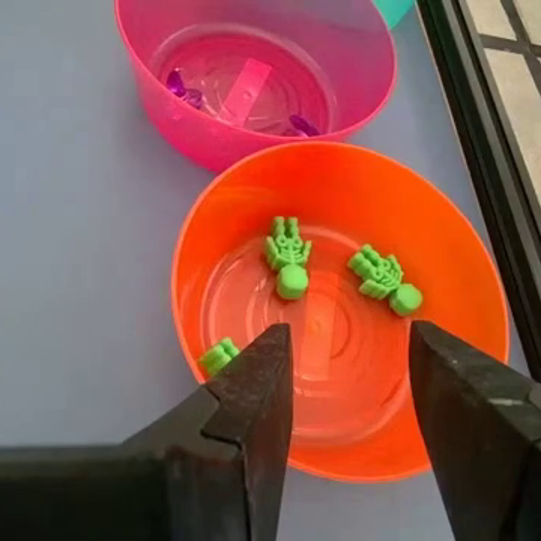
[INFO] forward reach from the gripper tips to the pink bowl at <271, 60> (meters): 0.18
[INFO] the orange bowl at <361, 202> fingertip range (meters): 0.10
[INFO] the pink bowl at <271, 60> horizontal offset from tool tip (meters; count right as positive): -0.03
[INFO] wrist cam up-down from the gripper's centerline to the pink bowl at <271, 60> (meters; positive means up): 0.07
